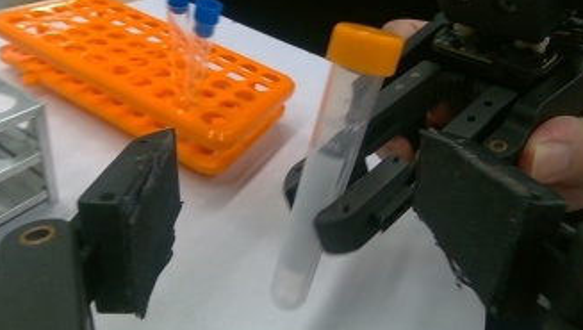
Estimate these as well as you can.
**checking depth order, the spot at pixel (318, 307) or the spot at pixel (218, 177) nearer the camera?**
The spot at pixel (318, 307)

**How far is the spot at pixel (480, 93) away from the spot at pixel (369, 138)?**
0.049 meters

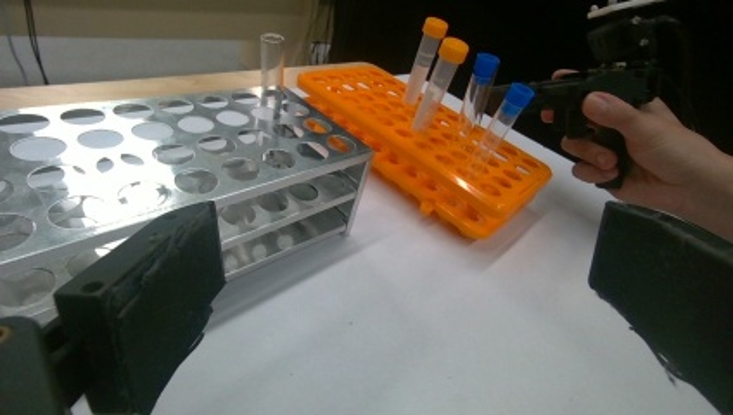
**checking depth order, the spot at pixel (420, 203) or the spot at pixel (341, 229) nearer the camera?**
The spot at pixel (341, 229)

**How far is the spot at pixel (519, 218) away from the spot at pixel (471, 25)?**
1.023 meters

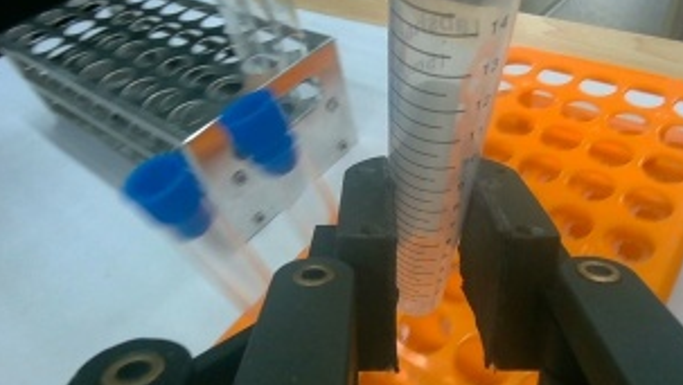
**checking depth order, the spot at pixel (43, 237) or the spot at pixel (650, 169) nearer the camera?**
The spot at pixel (650, 169)

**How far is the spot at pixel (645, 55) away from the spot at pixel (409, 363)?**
0.331 meters

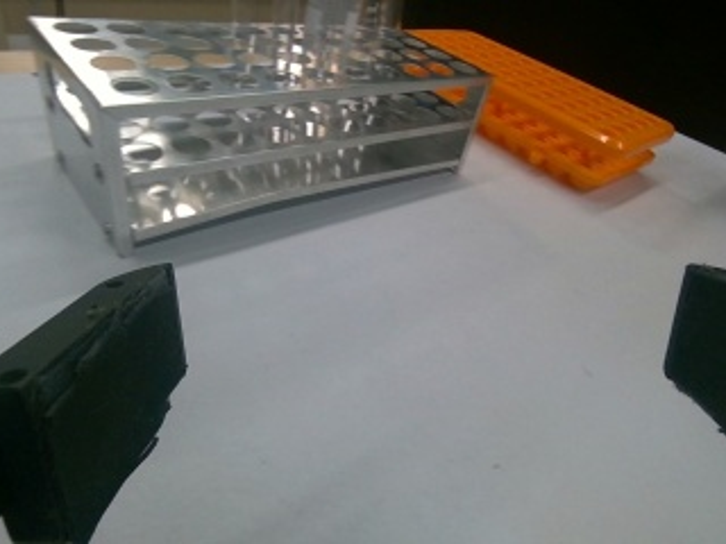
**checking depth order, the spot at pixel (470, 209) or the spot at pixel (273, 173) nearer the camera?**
The spot at pixel (273, 173)

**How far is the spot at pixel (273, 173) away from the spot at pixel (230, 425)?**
0.139 meters

